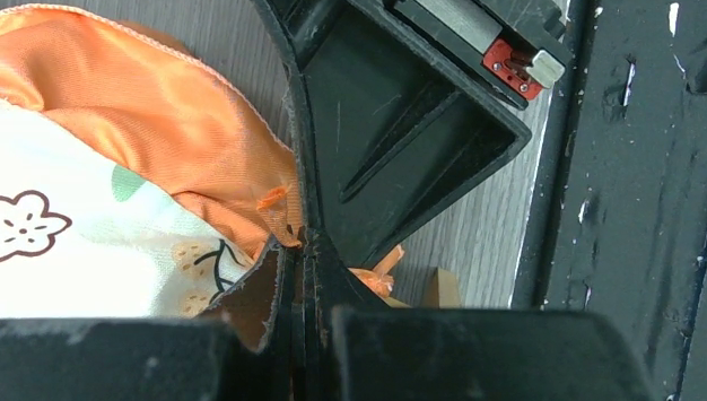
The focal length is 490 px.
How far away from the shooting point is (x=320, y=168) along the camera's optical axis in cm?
13.9

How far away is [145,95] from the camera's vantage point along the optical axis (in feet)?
0.521

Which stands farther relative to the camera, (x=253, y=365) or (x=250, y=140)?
(x=250, y=140)

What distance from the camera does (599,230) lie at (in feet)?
0.764

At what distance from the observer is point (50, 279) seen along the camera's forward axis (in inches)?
4.72

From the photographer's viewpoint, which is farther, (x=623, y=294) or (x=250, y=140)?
(x=623, y=294)

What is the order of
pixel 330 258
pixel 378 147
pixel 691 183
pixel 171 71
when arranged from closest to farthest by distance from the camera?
1. pixel 330 258
2. pixel 378 147
3. pixel 171 71
4. pixel 691 183

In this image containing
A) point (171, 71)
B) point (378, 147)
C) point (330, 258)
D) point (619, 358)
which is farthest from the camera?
point (171, 71)

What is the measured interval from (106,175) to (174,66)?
0.047 meters

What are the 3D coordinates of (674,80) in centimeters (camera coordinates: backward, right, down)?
(-22.3, 14.0, -5.3)

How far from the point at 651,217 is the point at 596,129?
0.148ft

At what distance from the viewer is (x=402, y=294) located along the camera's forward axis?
249 mm

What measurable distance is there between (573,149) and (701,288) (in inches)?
3.10

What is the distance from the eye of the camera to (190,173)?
0.488 ft

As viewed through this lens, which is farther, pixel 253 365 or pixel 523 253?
pixel 523 253

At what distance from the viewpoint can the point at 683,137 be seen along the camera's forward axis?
0.734 ft

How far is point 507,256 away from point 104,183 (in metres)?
0.182

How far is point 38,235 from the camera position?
123 mm

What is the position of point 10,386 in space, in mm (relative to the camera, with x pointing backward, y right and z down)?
(-30, -22, 12)

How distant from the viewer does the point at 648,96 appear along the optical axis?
0.225 m

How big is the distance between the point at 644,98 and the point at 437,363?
235mm

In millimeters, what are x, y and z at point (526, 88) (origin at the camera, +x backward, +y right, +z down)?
(-129, 44, -29)

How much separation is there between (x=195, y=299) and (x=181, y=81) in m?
0.075
